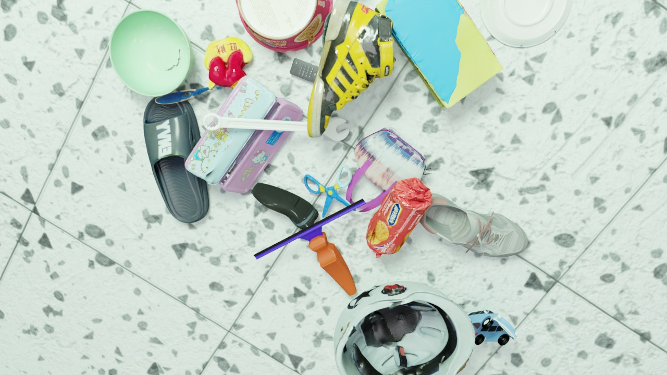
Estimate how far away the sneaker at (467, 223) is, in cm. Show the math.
Edge pixels: (424, 213), (527, 246)
Actual size parallel to the image plane ≈ 20.5 cm
Size in the image = sqrt((527 - 424)^2 + (246 - 213)^2) = 108 px
Focal length ≈ 480 px
Distance from the camera = focal length * actual size / size in the image = 480 * 20.5 / 108 = 91.1 cm
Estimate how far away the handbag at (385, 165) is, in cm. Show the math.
Edge pixels: (345, 200), (420, 153)
Actual size parallel to the image plane ≈ 16.9 cm
Size in the image = sqrt((420 - 345)^2 + (200 - 153)^2) = 89 px
Distance from the camera = focal length * actual size / size in the image = 480 * 16.9 / 89 = 91.1 cm
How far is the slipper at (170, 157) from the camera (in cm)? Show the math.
Edge pixels: (170, 103), (187, 223)
Actual size parallel to the image plane ≈ 23.7 cm
Size in the image = sqrt((187 - 170)^2 + (223 - 103)^2) = 121 px
Distance from the camera = focal length * actual size / size in the image = 480 * 23.7 / 121 = 94.0 cm
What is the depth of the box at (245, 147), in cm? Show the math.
Edge pixels: (272, 93), (208, 184)
Actual size parallel to the image plane ≈ 20.8 cm
Size in the image = sqrt((272 - 208)^2 + (184 - 93)^2) = 111 px
Distance from the camera = focal length * actual size / size in the image = 480 * 20.8 / 111 = 89.9 cm
